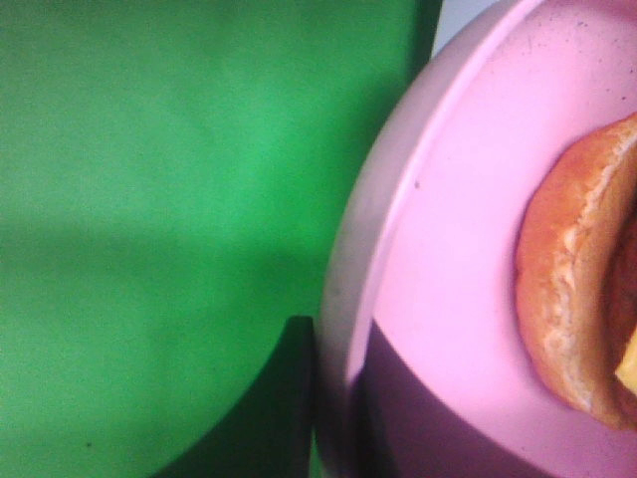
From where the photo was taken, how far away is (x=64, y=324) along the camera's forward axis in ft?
0.489

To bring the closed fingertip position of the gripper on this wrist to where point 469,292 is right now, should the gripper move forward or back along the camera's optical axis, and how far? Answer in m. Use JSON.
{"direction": "forward", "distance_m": 0.023}

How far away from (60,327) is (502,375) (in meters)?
0.131

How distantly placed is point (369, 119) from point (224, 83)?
0.204 feet

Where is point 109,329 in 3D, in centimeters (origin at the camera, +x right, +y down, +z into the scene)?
(-6.6, 3.4, 15.7)

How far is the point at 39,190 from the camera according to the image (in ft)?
0.459

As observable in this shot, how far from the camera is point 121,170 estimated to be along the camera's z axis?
0.499ft

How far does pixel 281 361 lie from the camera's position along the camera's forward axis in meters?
0.093

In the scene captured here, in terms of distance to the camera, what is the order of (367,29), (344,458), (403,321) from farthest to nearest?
(367,29) > (403,321) > (344,458)

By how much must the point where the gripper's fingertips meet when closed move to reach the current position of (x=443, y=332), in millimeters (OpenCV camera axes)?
(28, -9, 18)

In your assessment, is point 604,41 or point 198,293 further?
point 198,293

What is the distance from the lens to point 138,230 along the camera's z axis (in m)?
0.158

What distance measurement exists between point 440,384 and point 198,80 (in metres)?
0.117

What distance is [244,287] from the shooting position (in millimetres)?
180

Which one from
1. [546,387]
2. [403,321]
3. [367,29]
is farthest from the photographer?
[367,29]

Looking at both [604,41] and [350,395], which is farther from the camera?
[604,41]

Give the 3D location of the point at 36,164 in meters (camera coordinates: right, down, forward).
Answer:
(-0.078, -0.015, 0.138)

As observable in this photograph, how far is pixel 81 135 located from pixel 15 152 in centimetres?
1.7

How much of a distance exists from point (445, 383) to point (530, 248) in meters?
0.045

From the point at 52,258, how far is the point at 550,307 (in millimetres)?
140

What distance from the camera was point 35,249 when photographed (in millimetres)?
142

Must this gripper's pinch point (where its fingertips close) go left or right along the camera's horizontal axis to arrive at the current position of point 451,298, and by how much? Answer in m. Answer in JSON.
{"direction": "right", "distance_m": 0.031}

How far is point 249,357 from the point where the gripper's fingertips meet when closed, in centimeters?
7.6

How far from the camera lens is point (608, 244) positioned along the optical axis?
0.139 metres

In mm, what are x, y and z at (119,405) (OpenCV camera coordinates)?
(-64, 60, 162)

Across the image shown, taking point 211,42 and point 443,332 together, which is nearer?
point 443,332

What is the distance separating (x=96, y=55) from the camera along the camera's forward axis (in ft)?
0.470
